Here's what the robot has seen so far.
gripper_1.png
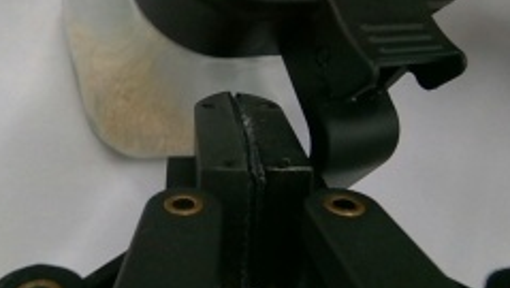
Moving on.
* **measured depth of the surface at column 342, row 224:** 0.07 m
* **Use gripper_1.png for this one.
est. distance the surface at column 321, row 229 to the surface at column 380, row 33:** 0.03 m
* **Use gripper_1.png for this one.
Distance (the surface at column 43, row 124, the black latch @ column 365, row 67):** 0.10 m
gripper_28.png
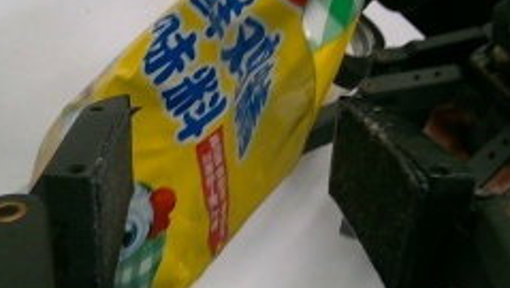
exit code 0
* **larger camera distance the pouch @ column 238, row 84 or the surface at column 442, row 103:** the surface at column 442, row 103
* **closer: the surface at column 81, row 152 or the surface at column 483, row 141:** the surface at column 81, row 152
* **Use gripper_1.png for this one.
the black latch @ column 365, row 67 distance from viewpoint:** 0.07 m
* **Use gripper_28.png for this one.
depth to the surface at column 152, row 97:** 0.15 m
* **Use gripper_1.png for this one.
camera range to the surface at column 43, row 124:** 0.14 m
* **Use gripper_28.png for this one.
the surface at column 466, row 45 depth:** 0.26 m
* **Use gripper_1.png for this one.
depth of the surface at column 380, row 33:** 0.08 m
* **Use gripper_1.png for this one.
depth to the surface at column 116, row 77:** 0.15 m
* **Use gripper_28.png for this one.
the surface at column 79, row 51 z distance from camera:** 0.28 m
